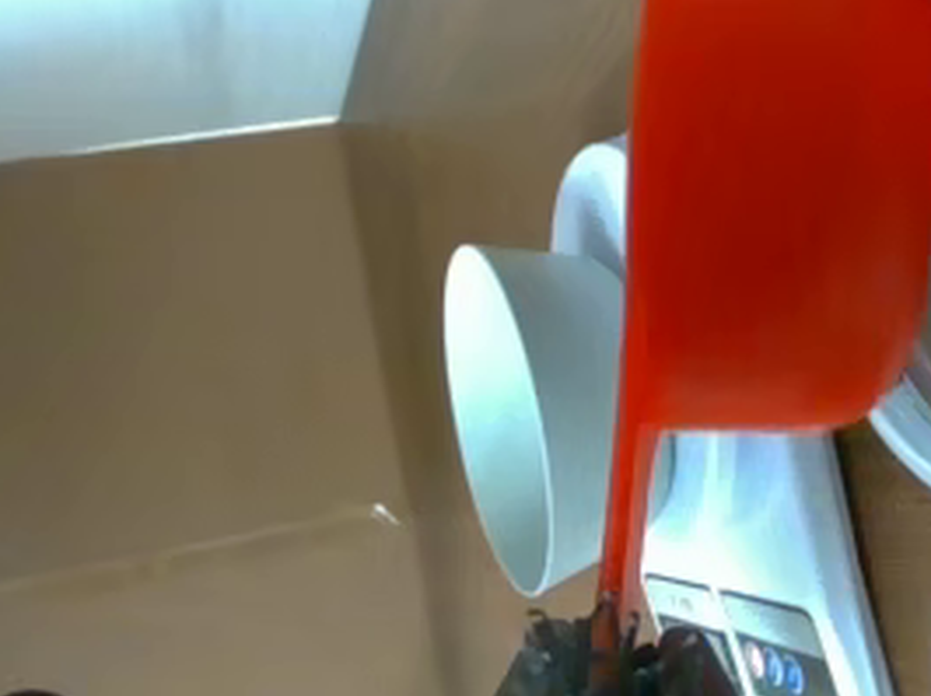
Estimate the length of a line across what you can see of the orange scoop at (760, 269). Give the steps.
Physical span ≈ 2.7 cm
Edges: (629, 260), (926, 281)
Span in pixels = sqrt((926 - 629)^2 + (281 - 260)^2) = 298 px
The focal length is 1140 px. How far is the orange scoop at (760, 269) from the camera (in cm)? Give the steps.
Depth = focal length * physical span / span in pixels = 1140 * 2.7 / 298 = 10.3 cm
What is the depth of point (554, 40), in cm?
53.9
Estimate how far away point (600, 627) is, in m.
0.090
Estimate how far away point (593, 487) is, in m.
0.343
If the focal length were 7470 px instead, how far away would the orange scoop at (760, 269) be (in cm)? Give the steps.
Depth = focal length * physical span / span in pixels = 7470 * 2.7 / 298 = 67.7 cm
